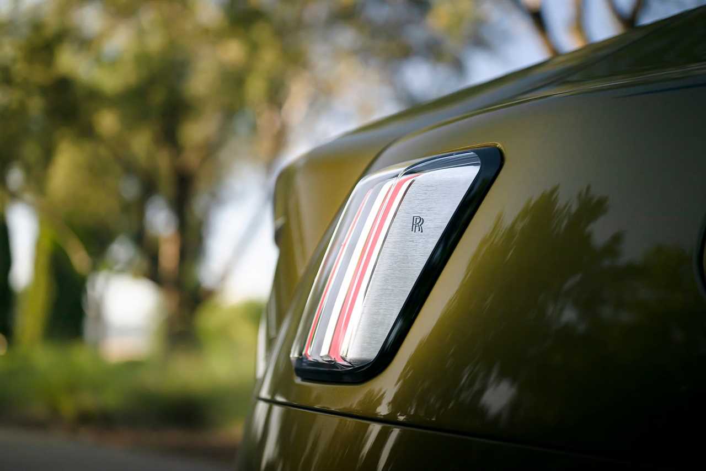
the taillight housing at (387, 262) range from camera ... 1223 mm
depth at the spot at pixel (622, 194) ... 1085 mm
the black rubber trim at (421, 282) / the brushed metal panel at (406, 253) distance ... 42 mm
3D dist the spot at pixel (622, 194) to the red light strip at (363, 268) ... 313 mm
